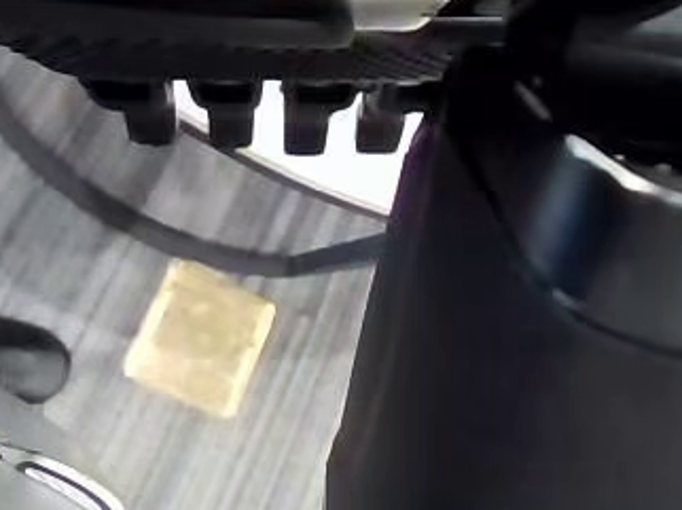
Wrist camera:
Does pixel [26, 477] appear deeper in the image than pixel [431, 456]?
Yes
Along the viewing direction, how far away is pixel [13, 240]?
The depth is 57.8 cm.
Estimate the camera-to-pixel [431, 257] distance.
I'd say 6.4 cm.
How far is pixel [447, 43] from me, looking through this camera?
6.8 cm from the camera.
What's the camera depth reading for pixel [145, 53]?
7.7 cm from the camera.
